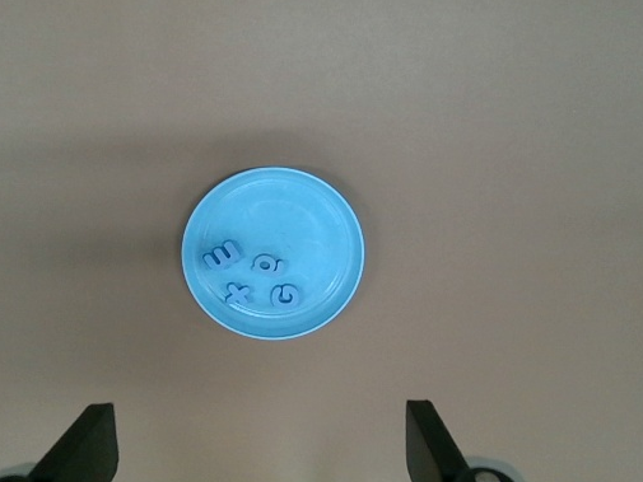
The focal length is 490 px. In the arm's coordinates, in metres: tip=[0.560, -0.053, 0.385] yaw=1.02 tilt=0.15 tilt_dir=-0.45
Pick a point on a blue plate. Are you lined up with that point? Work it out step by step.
Blue plate: at (279, 210)
Spot straight below the gripper: (273, 191)
Offset right in the picture ≈ 0.006 m
Offset up in the picture ≈ -0.021 m
Picture right, in the arm's axes = (cos(yaw), sin(yaw)) = (cos(1.02), sin(1.02)) = (0.523, 0.852)
Picture up, in the arm's axes = (-sin(yaw), cos(yaw)) = (-0.852, 0.523)
Move = offset right · picture right + offset up · picture up = 0.006 · (0.523, 0.852) + (-0.021) · (-0.852, 0.523) = (0.021, -0.006) m
Target = tip + move = (0.560, -0.053) + (0.021, -0.006) = (0.581, -0.059) m
Length of the move = √(0.021² + (-0.006)²) = 0.022 m
Lined up (within 0.02 m)? 0.022 ≥ 0.02, so no
